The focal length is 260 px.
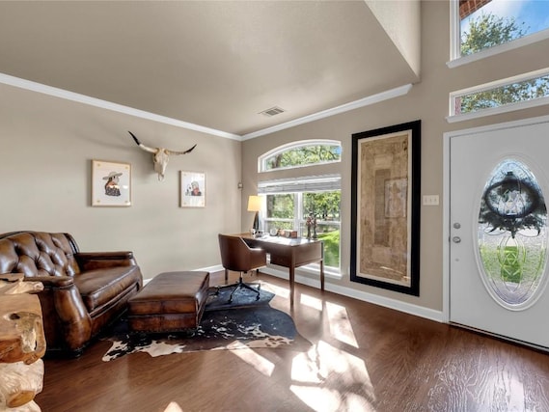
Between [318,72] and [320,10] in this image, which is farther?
[318,72]

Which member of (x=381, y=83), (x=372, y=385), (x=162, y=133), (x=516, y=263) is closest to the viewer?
(x=372, y=385)

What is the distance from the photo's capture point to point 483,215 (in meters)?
2.60

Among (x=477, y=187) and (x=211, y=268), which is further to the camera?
(x=211, y=268)

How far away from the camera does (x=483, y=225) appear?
2600 mm

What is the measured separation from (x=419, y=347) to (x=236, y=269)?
2131 mm

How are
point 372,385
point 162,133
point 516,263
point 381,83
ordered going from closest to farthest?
point 372,385
point 516,263
point 381,83
point 162,133

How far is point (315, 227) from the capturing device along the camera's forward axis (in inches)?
155

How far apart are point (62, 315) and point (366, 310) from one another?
3.02m

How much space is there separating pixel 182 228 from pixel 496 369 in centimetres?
420

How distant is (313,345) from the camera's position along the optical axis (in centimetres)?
232

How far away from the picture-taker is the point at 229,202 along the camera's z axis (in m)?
5.14

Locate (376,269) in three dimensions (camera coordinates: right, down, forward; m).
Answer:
(1.33, 0.83, 3.35)

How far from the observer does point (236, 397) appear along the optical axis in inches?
67.2

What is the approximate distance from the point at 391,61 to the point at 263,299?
310cm

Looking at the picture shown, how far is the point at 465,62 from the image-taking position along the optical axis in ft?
8.80

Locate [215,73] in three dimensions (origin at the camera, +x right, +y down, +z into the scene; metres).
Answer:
(-0.64, -1.45, 2.84)

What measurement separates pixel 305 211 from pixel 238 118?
1890 millimetres

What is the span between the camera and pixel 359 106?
11.6 feet

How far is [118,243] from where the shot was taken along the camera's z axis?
3.74m

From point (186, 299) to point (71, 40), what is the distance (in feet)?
8.32

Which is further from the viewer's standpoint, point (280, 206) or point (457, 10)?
point (280, 206)

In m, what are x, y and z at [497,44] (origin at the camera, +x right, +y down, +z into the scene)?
(2.20, -1.59, 2.54)
